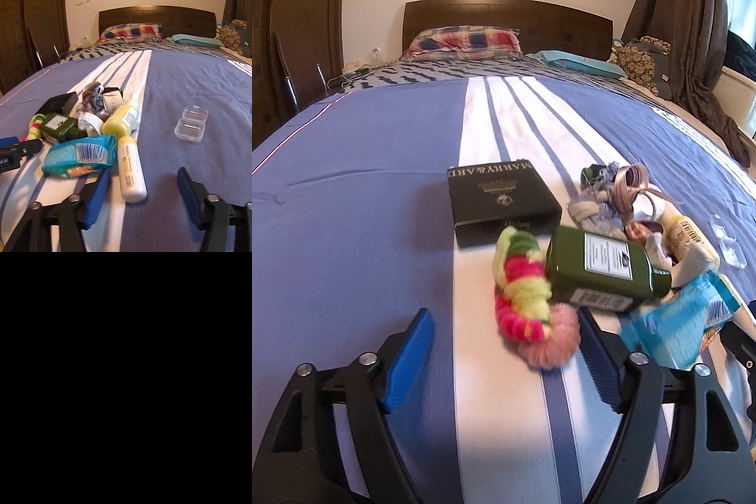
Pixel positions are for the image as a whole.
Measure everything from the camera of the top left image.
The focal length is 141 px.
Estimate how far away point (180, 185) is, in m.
0.105
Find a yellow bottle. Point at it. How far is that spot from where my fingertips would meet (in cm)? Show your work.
Where the fingertips would meet: pixel (143, 175), depth ≈ 12.9 cm
Yellow bottle: pixel (122, 121), depth ≈ 15.0 cm
Ahead = object depth - fingertip depth = 15.0 - 12.9 = 2.1 cm
Right of the fingertips ≈ -2.2 cm
Down from the fingertips ≈ -5.3 cm
Distance = √(ahead² + right² + down²) = √(2.1² + (-2.2)² + (-5.3)²) = 6.1 cm
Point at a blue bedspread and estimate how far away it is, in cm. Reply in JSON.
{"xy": [234, 100], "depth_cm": 23.4}
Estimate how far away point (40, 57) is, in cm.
102.8
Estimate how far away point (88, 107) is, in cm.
18.8
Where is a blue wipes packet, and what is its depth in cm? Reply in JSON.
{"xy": [79, 155], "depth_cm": 12.4}
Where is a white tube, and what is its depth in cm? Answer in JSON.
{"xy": [131, 169], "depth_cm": 10.9}
